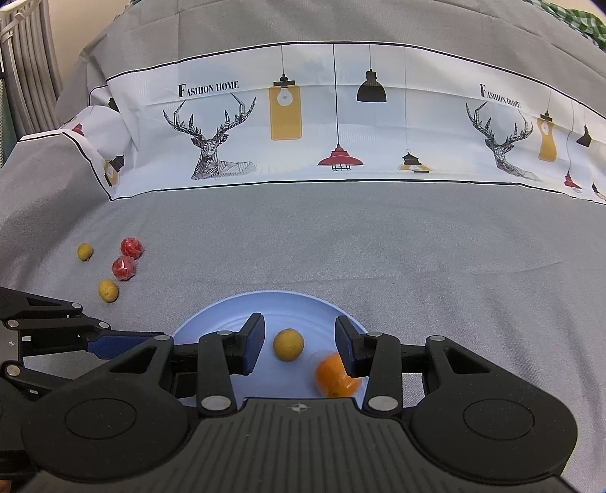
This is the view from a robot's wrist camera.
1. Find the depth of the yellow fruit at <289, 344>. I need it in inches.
9.2in
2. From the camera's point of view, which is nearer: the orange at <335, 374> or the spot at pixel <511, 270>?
the orange at <335, 374>
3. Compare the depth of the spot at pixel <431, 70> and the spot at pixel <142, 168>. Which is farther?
the spot at pixel <142, 168>
